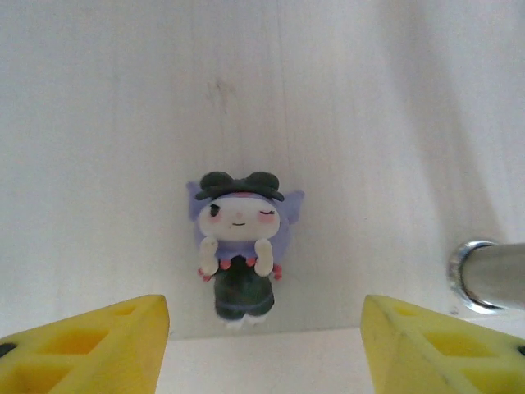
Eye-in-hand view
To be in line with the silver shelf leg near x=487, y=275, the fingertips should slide 8.6 cm right.
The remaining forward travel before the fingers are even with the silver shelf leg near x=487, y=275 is 2.8 cm.
